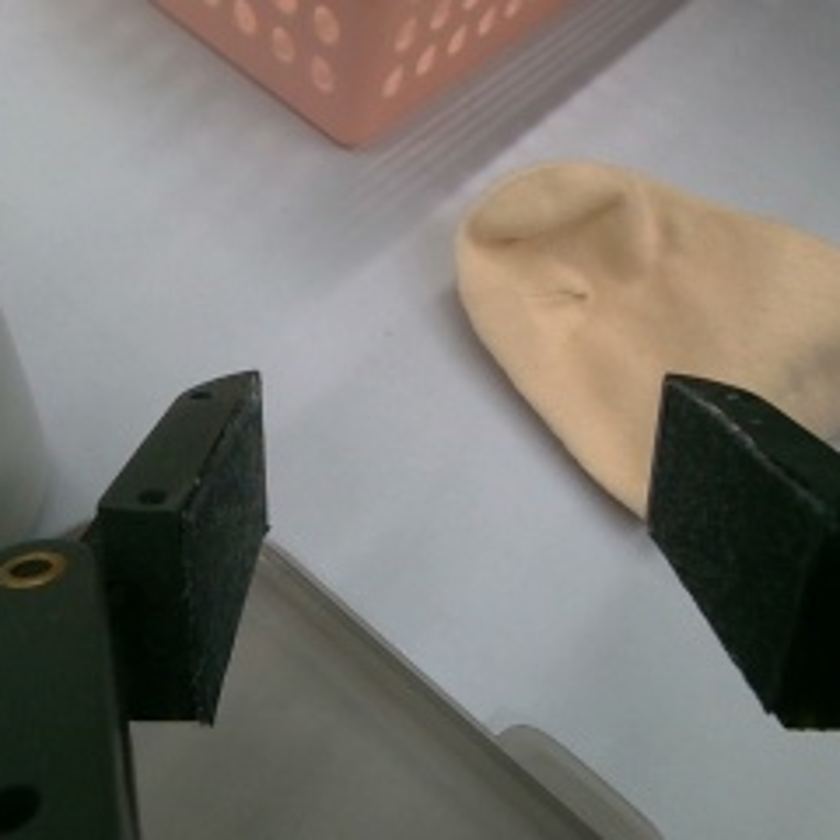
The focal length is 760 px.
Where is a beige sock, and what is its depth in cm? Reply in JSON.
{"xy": [628, 285], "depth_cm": 21.0}
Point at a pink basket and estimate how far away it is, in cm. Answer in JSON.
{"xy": [351, 61], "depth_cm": 20.2}
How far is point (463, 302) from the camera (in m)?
0.20
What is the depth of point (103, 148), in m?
0.22
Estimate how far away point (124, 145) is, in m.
0.22
